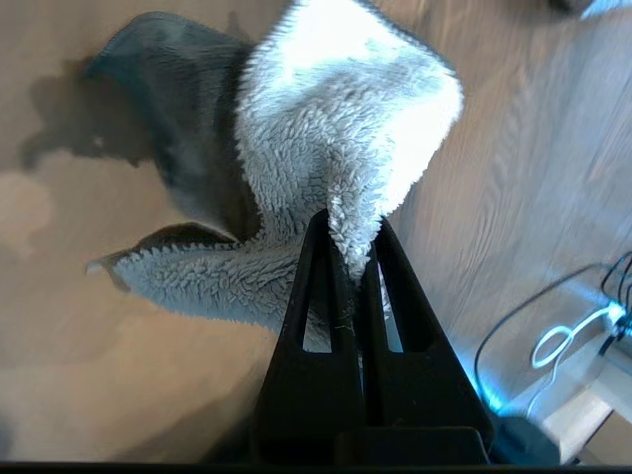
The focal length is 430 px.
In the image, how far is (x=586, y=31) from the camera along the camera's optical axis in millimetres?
461

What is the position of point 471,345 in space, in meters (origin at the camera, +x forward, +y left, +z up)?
(0.768, -0.281, -0.197)

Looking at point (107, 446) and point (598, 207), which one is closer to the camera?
point (107, 446)

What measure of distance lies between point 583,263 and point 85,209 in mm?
886

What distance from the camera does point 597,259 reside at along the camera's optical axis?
2.891 feet

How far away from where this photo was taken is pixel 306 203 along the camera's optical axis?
0.470 ft

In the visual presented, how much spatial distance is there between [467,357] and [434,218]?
15.64 inches

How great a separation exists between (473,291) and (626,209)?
0.40 m

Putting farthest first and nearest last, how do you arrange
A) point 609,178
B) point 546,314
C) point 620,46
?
point 546,314 > point 609,178 > point 620,46

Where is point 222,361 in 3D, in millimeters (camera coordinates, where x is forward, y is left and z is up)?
(460, 101, -134)

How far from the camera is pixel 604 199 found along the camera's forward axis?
28.61 inches

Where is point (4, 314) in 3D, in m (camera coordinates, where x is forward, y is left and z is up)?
(0.300, 0.221, -0.055)

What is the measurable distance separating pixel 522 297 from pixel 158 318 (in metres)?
0.64

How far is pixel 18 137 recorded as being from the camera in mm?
246

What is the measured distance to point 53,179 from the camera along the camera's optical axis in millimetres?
271

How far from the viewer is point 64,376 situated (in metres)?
0.36

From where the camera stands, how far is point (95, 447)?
423mm

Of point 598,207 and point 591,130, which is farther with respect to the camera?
point 598,207

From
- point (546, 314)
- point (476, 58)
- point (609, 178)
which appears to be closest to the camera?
point (476, 58)

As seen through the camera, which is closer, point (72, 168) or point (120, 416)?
point (72, 168)

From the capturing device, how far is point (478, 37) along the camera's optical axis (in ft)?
1.23

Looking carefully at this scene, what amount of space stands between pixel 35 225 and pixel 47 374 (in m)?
0.14

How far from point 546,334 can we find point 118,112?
984 mm
